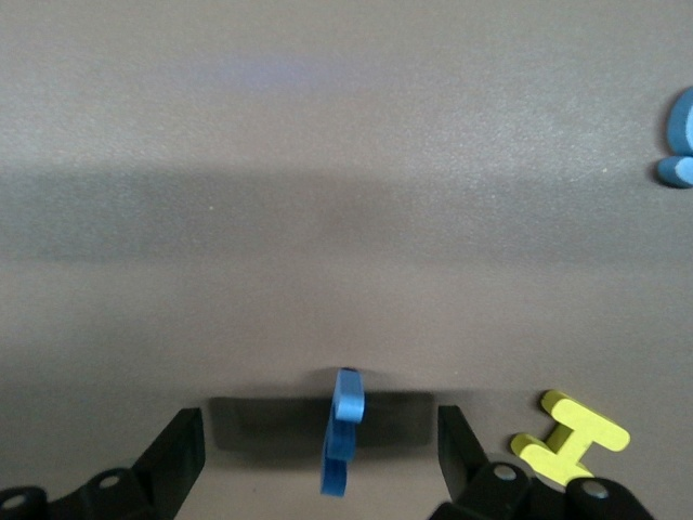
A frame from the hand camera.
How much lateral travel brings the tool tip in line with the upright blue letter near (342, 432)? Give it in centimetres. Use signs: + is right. 0.9
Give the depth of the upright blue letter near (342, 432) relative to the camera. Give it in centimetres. 13.6
